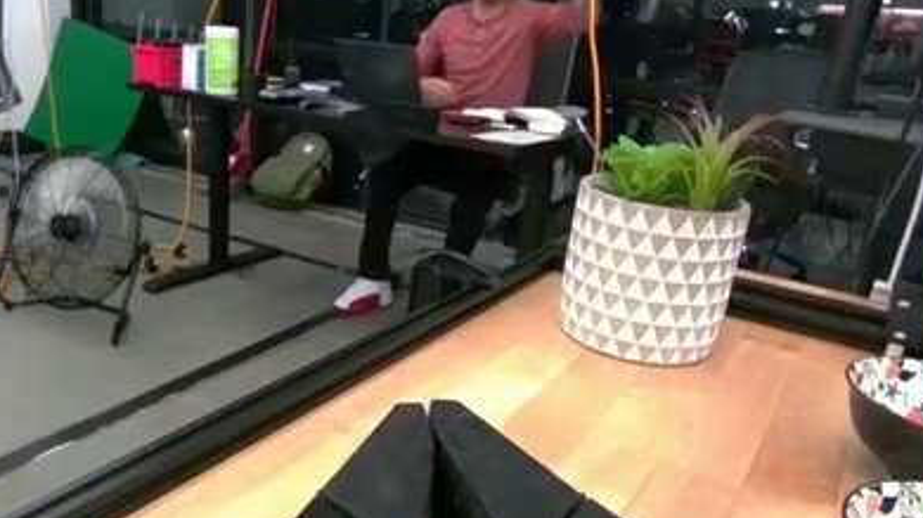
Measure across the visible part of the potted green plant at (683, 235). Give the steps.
Real span ≈ 12.8 cm
Opposite edges: (576, 210), (742, 249)
Span in pixels = √((742 - 576)² + (249 - 210)²) = 171 px
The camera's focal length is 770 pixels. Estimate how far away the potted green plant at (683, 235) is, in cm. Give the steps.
Depth = focal length · real span / span in pixels = 770 · 12.8 / 171 = 57.6 cm
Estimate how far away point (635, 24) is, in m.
3.234
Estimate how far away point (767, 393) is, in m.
0.574
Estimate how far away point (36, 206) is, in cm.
251.6
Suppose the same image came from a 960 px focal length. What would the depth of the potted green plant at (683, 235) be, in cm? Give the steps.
Depth = focal length · real span / span in pixels = 960 · 12.8 / 171 = 71.9 cm
